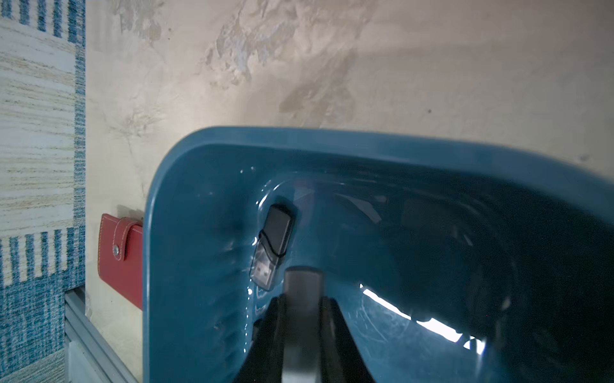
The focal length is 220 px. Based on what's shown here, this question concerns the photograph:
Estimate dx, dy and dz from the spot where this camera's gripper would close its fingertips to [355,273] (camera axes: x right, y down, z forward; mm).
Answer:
(28, -7, 25)

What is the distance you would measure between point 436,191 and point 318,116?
72mm

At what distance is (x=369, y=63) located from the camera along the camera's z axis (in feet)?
0.37

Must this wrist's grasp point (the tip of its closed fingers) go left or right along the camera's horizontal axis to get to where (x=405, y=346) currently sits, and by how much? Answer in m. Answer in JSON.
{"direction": "right", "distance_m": 0.052}

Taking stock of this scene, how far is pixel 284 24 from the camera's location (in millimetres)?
135

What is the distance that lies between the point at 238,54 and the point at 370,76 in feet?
0.32

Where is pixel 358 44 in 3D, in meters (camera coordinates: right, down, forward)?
(0.029, -0.072, 0.115)

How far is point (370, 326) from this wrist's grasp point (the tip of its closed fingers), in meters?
0.05

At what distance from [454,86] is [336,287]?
0.367 feet

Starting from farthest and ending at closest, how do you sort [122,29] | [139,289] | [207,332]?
[122,29] → [139,289] → [207,332]

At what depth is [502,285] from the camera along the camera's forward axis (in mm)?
90

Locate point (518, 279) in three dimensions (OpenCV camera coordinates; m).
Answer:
(0.087, 0.034, 0.087)

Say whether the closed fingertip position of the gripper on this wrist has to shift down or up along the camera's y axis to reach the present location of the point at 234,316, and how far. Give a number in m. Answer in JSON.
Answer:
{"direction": "down", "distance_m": 0.032}

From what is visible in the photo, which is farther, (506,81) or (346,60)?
(346,60)

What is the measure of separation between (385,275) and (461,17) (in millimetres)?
117

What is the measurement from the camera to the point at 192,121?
0.594 feet

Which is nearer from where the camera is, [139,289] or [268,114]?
[268,114]

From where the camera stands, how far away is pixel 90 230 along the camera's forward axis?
0.29 metres

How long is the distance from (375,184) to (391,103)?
39 mm

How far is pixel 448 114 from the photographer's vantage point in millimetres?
98

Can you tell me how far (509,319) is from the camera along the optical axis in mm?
90

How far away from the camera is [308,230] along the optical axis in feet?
0.43

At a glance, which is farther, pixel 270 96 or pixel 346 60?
pixel 270 96

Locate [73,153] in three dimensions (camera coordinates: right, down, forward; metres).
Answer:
(-0.349, -0.052, 0.325)

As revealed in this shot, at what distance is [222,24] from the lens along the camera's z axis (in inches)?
6.27

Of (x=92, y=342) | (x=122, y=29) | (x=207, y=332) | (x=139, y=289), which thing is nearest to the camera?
(x=207, y=332)

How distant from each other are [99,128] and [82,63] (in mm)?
132
